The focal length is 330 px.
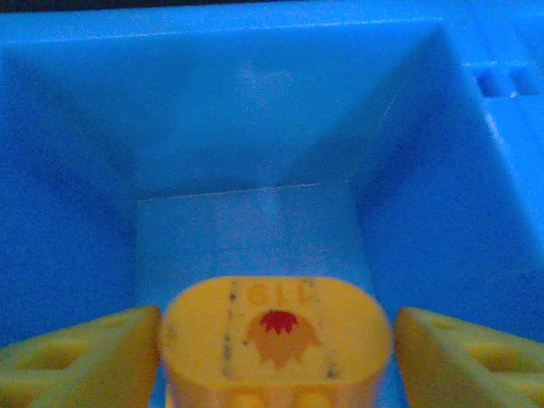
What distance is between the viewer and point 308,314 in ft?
0.27

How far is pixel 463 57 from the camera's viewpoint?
0.10 m

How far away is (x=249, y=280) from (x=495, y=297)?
0.07 m

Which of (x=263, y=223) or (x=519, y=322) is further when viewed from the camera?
(x=263, y=223)

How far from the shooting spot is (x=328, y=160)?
0.540ft

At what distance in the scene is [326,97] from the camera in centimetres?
12.4

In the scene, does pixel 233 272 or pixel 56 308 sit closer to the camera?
pixel 56 308

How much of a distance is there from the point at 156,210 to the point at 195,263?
38 millimetres

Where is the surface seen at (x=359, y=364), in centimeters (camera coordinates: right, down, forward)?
(2.0, 3.6, 7.4)

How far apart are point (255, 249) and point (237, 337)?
10.3 cm

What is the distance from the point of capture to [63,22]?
9.3 centimetres

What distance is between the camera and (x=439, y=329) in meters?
0.07

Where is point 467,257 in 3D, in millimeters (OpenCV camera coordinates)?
(64, 18, 107)

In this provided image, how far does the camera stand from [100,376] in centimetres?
6.3

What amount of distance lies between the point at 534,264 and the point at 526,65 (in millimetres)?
57

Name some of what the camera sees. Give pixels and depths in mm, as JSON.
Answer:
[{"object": "yellow lego", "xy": [276, 327], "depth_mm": 80}]

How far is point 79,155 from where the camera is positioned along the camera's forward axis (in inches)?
4.87

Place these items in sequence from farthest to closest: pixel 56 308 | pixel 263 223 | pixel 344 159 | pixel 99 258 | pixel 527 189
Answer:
pixel 263 223, pixel 344 159, pixel 99 258, pixel 56 308, pixel 527 189
